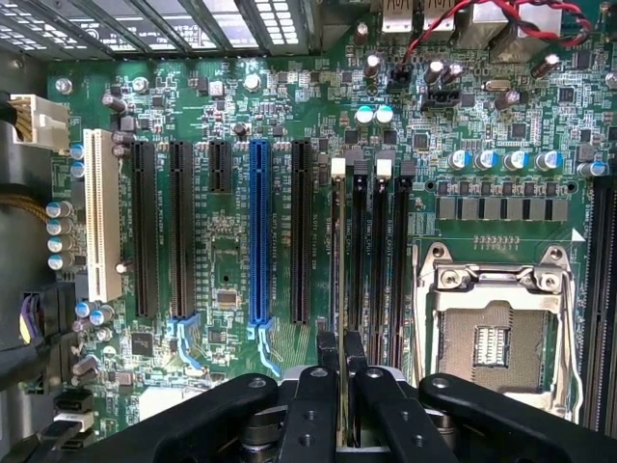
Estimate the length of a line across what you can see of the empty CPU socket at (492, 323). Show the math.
Actual size: about 6.7 cm
Edges: (419, 321), (563, 325)
Apparent size = sqrt((563 - 419)^2 + (325 - 321)^2) = 144 px
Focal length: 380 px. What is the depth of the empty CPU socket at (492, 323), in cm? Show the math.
Distance from the camera = focal length * actual size / apparent size = 380 * 6.7 / 144 = 17.7 cm
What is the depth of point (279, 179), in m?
0.191
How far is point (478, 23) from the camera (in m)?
0.153
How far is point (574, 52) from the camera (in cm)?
17.5
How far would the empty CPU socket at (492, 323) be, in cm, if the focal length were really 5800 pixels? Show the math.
Distance from the camera = focal length * actual size / apparent size = 5800 * 6.7 / 144 = 269.9 cm
